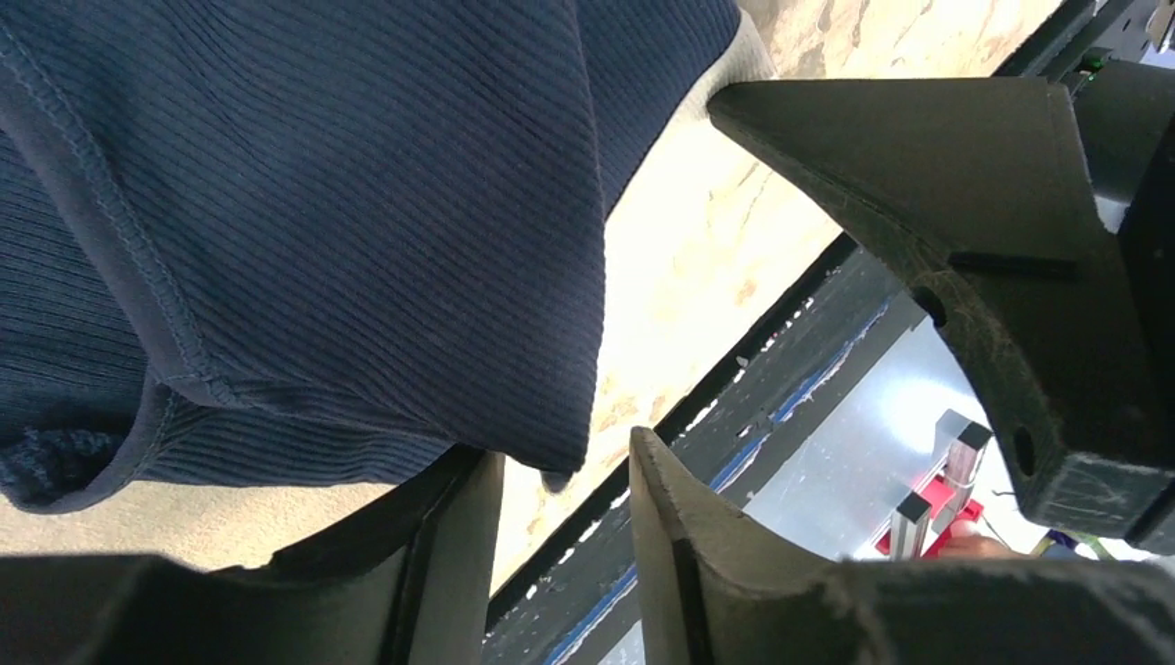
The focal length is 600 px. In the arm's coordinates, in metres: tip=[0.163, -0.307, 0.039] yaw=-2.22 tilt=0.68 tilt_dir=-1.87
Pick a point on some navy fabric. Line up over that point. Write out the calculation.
Navy fabric: pixel (316, 179)
Spot straight below the gripper: (492, 361)
Gap right in the picture ~ -0.038 m
Gap up in the picture ~ 0.069 m
Picture right, in the arm's axes = (cos(yaw), sin(yaw)) = (cos(-2.22), sin(-2.22)) = (-0.605, -0.797)
Picture up, in the arm's axes = (-sin(yaw), cos(yaw)) = (0.797, -0.605)
Move = gap right * picture right + gap up * picture up = -0.038 * (-0.605, -0.797) + 0.069 * (0.797, -0.605) = (0.078, -0.011) m
New position = tip + move = (0.163, -0.307) + (0.078, -0.011) = (0.241, -0.318) m
Distance to move = sqrt(0.078**2 + (-0.011)**2) = 0.079 m
Already lined up (within 0.02 m)? 0.079 >= 0.02, so no
